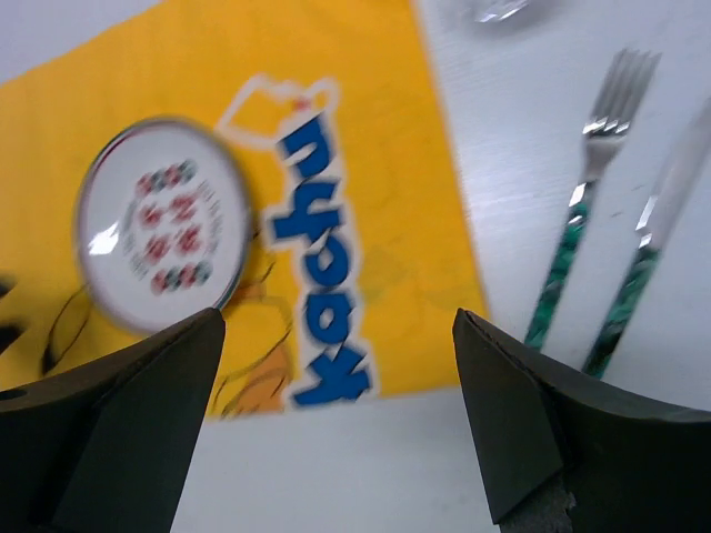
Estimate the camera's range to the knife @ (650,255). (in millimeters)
284 mm or so.
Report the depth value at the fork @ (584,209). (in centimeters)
About 29.6 cm.
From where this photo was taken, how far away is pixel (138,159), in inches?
I'd say 16.3 in.
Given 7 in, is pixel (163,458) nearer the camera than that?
yep
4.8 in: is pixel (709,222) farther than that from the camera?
yep
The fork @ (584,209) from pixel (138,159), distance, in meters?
Close to 0.389 m.
